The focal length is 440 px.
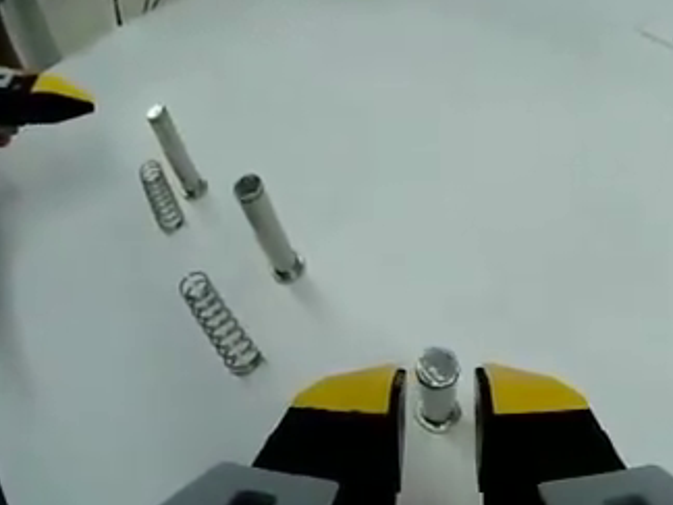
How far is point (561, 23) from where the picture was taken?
309 mm

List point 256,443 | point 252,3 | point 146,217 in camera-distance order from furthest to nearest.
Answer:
point 252,3 > point 146,217 > point 256,443

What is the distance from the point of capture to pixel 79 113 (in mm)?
243

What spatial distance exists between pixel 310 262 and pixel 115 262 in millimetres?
118

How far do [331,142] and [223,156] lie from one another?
70 millimetres

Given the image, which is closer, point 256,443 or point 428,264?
point 256,443

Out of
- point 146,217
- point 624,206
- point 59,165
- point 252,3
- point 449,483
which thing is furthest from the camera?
point 252,3

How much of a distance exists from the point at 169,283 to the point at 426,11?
12.42 inches

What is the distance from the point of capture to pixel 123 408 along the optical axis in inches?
7.12

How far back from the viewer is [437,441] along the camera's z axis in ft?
0.502

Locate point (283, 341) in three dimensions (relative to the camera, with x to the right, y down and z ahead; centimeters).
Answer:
(-2.4, 3.9, 19.0)

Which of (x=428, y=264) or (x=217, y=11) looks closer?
(x=428, y=264)

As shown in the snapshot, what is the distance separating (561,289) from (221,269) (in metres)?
0.163

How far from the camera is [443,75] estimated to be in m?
0.283

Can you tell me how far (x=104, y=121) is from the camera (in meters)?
0.326

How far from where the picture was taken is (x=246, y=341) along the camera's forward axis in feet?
0.624

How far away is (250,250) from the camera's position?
0.222m

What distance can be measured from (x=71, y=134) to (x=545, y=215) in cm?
37.0

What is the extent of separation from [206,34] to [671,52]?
443 mm

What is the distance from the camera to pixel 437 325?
18.0cm

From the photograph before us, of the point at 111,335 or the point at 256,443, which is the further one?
the point at 111,335

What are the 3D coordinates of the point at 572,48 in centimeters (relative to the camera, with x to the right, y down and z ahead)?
(18.4, -15.9, 28.4)

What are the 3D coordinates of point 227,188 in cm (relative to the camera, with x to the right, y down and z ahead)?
(-6.5, -3.6, 25.1)
